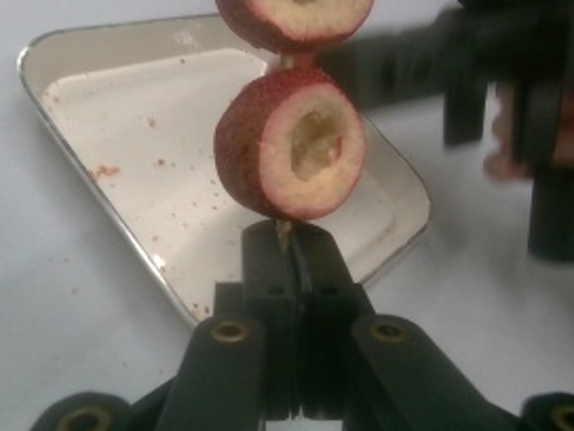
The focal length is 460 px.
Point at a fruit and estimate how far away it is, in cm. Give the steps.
Position in the image: (290, 136)
Endpoints: (290, 70), (290, 218)
Size in pixels = 218 - 70 = 148 px
Real size ≈ 3.0 cm
Depth = focal length · real size / size in pixels = 460 · 3.0 / 148 = 9.3 cm
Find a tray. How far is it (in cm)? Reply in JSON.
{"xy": [131, 85], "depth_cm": 20.6}
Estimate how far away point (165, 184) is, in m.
0.182
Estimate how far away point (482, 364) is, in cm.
20.6
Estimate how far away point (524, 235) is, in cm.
28.0
